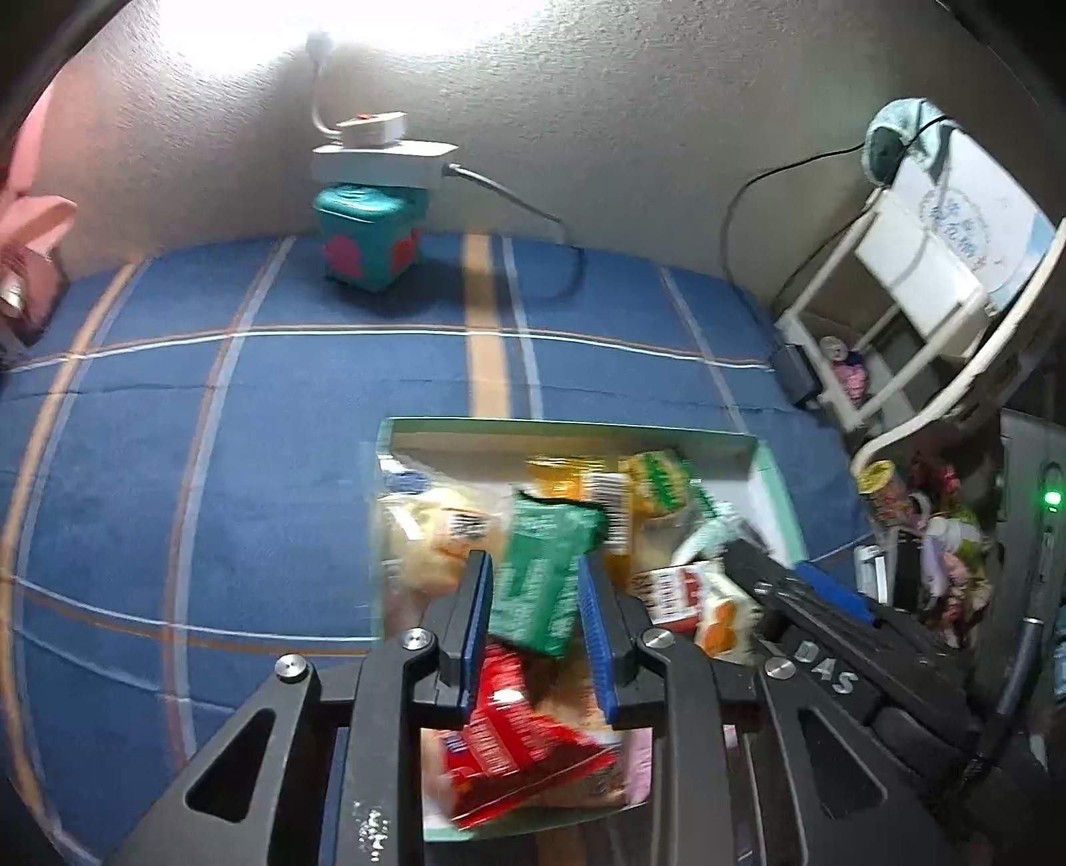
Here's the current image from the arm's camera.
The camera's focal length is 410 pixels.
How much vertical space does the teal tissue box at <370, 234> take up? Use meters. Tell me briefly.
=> I'd say 0.083 metres.
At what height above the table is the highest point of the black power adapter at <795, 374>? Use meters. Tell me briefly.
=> Its top is 0.038 metres up.
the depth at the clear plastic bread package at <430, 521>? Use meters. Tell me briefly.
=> Estimated at 0.179 metres.
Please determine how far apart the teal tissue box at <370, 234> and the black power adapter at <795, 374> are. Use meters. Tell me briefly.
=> Estimated: 0.451 metres.
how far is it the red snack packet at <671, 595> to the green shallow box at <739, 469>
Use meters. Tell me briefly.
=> Estimated: 0.160 metres.
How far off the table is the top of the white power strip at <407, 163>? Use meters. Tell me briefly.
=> Its top is 0.121 metres up.
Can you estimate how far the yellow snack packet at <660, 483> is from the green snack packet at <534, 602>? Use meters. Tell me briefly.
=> Looks like 0.131 metres.
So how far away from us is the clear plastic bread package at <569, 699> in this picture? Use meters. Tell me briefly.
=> It's about 0.166 metres away.
